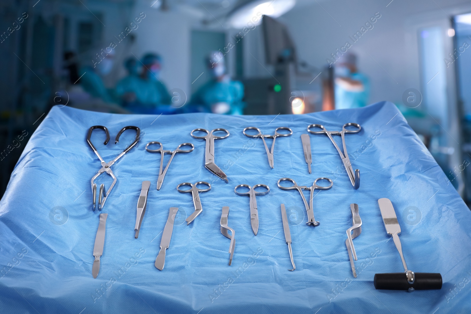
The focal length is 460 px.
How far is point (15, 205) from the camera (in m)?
0.725
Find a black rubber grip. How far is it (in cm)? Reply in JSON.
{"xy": [404, 283], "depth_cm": 63.1}
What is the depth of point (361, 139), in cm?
89.8
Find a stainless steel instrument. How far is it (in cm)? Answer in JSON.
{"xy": [408, 275], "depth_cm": 63.5}
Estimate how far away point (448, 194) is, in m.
0.754
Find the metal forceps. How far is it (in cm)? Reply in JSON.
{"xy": [107, 164], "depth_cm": 83.7}
